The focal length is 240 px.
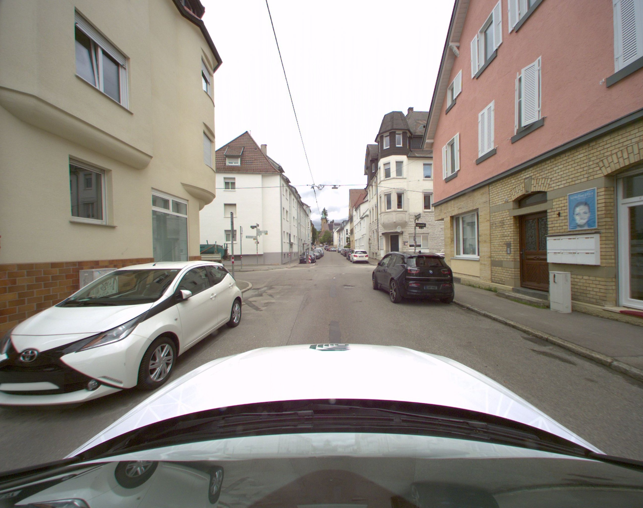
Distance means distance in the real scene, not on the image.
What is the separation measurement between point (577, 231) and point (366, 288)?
20.9 ft

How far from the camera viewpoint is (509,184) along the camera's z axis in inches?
302

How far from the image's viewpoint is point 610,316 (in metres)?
4.90

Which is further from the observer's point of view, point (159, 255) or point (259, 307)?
point (159, 255)

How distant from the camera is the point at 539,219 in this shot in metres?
6.89

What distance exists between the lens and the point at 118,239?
640 cm

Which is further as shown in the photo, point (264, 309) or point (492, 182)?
point (492, 182)

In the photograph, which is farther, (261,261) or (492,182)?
(261,261)

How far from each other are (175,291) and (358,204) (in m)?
52.1

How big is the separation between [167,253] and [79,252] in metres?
3.43

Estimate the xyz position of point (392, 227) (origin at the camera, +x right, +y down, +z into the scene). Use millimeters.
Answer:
(6916, -2603, 24925)

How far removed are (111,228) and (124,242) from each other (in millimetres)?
486

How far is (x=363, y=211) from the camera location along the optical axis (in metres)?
45.7

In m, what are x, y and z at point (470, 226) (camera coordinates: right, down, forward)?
(7.43, -1.33, 12.35)

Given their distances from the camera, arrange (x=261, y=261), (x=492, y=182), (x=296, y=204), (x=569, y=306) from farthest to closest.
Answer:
(x=296, y=204), (x=261, y=261), (x=492, y=182), (x=569, y=306)

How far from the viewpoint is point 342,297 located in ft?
26.2

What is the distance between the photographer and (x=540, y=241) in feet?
22.6

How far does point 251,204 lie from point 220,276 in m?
22.3

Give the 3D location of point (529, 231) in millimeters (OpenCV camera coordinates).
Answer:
(6138, -642, 7255)

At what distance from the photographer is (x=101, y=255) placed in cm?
592

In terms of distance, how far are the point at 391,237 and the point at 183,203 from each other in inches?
827

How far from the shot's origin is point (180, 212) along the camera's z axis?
9605mm

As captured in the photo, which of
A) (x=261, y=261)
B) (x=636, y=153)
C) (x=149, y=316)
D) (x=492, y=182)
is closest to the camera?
(x=149, y=316)
